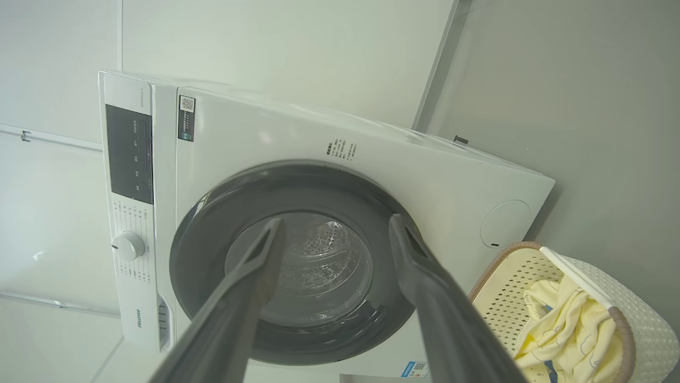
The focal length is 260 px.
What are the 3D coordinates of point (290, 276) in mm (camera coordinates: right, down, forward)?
(-107, 193, 589)

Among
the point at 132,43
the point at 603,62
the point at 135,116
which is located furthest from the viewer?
the point at 132,43

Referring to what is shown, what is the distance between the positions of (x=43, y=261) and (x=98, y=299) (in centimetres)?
30.7

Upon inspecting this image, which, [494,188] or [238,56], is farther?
[238,56]

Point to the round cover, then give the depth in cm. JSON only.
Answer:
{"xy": [504, 223], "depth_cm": 52.1}

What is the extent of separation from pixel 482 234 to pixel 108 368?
1534mm

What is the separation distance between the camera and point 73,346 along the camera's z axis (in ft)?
3.705

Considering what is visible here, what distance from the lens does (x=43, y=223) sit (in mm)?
1129

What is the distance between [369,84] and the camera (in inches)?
39.97

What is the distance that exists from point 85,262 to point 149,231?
1182mm

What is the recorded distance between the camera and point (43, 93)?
3.079 feet

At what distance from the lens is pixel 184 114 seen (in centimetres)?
39.4

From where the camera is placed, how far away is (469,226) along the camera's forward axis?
515mm

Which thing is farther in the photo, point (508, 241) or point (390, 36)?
point (390, 36)

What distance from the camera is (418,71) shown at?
1021 mm

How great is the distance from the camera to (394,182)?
0.464 metres

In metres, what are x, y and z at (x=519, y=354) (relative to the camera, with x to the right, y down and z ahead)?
(0.306, 0.277, 0.435)

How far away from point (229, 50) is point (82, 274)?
1.286 m
